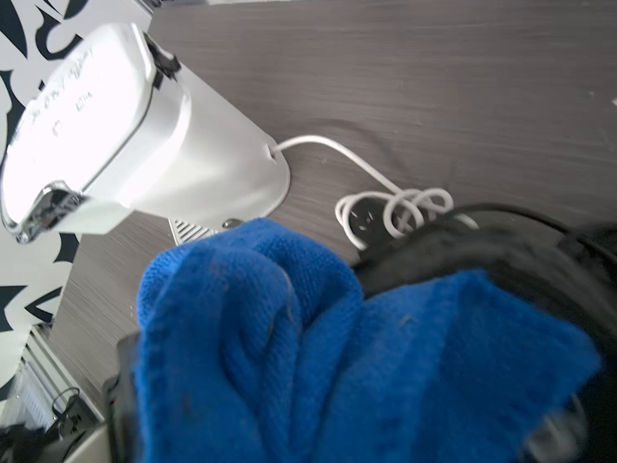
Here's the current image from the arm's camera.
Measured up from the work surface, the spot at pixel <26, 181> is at 239 millimeters.
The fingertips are 242 millimeters off the work surface.
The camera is 333 millimeters above the work surface.
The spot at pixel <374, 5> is 0 millimeters above the work surface.
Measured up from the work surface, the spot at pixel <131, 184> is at 195 millimeters.
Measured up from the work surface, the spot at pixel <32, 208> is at 234 millimeters.
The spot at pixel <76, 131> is 237 millimeters above the work surface.
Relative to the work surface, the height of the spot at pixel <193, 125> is 183 millimeters.
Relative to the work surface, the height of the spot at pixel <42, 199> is 234 millimeters.
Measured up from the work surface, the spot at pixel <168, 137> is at 196 millimeters.
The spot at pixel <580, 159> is 0 millimeters above the work surface.
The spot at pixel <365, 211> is 25 millimeters above the work surface.
